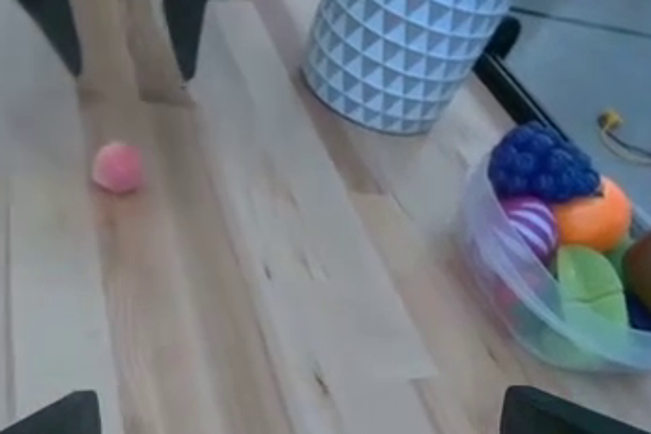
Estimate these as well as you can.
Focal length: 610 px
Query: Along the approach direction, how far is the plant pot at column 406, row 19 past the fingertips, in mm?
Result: It's 363mm.
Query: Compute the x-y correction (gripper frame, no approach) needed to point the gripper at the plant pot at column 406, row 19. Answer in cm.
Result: Shift 9.9cm right and 9.5cm up.
